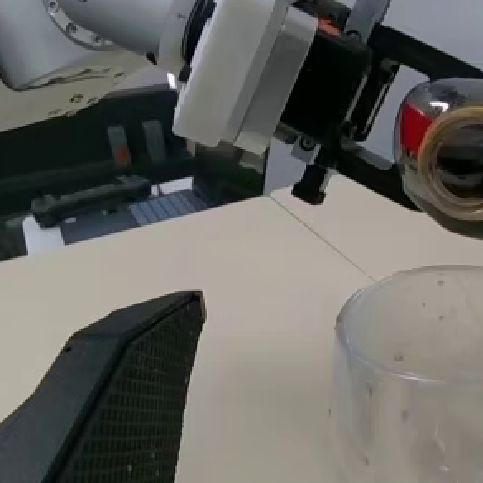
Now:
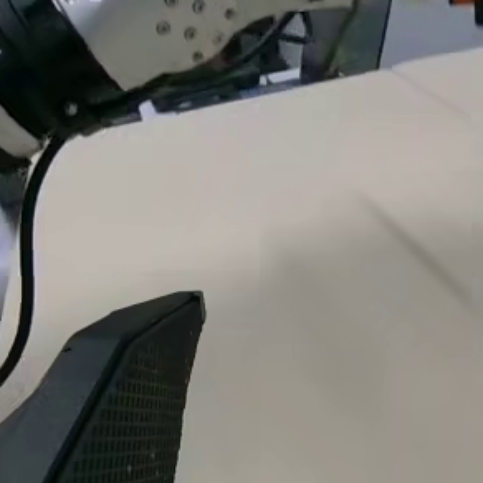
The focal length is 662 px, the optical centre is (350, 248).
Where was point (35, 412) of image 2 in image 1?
on the gripper
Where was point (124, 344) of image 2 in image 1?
on the gripper
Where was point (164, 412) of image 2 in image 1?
on the gripper
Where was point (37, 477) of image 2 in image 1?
on the gripper
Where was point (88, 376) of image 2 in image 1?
on the gripper
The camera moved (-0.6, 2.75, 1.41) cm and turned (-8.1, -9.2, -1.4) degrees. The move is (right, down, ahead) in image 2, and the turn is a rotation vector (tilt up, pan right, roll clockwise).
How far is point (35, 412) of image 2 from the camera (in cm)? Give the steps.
Same point in image 1: it moves with the camera, so can't triangulate
Depth by eye ≈ 6.8 cm
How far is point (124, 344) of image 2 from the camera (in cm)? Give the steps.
Same point in image 1: it moves with the camera, so can't triangulate
Depth by eye ≈ 7.4 cm
